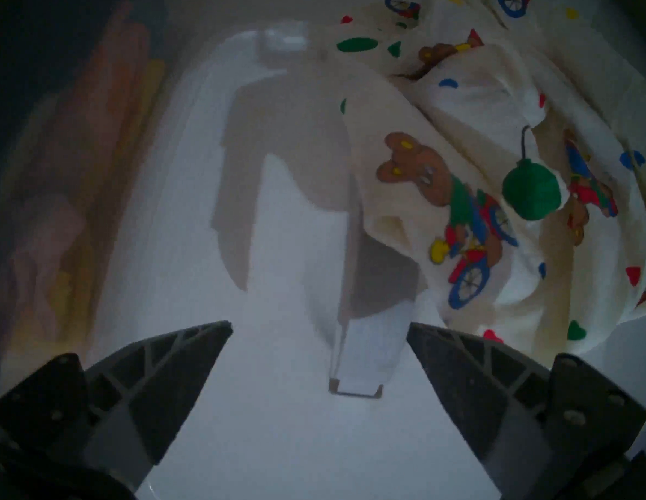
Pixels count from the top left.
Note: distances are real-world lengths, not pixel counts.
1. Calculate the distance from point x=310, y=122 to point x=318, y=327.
Straight line: 13.2 centimetres.
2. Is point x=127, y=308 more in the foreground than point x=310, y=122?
Yep
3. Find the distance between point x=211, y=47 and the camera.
Somewhere near 20.1 centimetres.
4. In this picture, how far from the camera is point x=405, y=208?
Close to 8.0 centimetres.
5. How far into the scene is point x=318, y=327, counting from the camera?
The depth is 13.8 centimetres.
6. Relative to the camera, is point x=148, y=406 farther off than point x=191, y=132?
Nope
